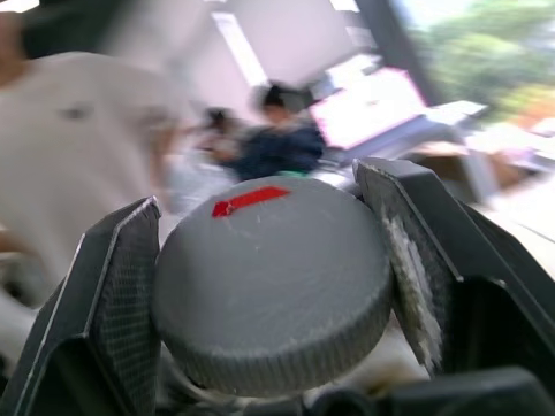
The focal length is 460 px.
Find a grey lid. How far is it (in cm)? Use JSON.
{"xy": [271, 305], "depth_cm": 7.9}
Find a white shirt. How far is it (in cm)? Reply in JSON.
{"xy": [45, 155], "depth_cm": 98.7}
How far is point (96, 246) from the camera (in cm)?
8.0
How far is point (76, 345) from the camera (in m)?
0.063
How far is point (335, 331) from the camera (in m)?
0.073
